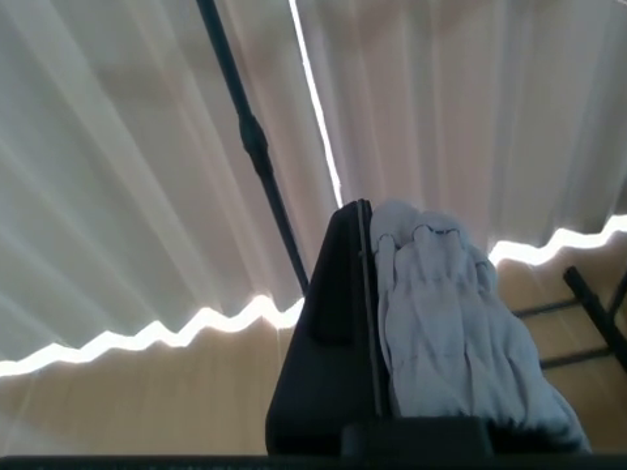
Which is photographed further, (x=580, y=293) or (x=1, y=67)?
(x=580, y=293)

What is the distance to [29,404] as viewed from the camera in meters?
1.33

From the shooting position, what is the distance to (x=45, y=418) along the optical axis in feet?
4.24

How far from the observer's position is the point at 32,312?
4.131ft

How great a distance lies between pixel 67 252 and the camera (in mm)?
1094

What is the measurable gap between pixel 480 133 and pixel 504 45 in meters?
0.20

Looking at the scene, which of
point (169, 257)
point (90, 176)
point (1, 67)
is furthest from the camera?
point (169, 257)

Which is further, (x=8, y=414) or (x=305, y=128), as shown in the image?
(x=8, y=414)

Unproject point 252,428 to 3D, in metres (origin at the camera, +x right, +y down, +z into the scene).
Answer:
(-0.160, 0.508, 1.134)

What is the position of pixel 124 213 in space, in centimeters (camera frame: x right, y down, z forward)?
(-45.1, -5.3, 105.2)

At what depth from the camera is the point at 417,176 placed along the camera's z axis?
101.2 centimetres

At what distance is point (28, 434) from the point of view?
1.27m

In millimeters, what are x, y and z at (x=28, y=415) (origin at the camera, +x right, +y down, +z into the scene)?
(-839, 534, 1309)

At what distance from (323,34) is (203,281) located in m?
0.76

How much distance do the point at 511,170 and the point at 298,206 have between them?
0.55 meters

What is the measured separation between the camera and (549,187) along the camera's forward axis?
1.09 meters

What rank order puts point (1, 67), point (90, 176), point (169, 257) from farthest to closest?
1. point (169, 257)
2. point (90, 176)
3. point (1, 67)

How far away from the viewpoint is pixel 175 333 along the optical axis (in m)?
1.37

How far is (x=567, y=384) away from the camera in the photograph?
1.01 metres

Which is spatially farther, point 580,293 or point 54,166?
point 580,293

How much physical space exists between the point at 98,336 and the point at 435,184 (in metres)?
1.12

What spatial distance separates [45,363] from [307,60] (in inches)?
50.64

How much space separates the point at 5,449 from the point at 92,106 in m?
1.05
